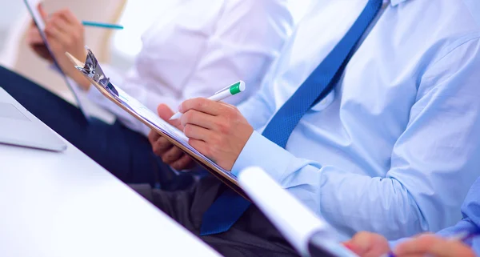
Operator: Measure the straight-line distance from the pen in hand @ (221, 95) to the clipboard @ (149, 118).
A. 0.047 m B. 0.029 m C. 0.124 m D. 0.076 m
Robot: C
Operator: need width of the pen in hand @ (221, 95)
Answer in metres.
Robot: 0.013 m.
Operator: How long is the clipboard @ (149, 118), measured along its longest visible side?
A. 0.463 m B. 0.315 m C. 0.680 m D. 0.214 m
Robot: B
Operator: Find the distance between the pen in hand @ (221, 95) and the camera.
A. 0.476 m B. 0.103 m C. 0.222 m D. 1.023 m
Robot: D
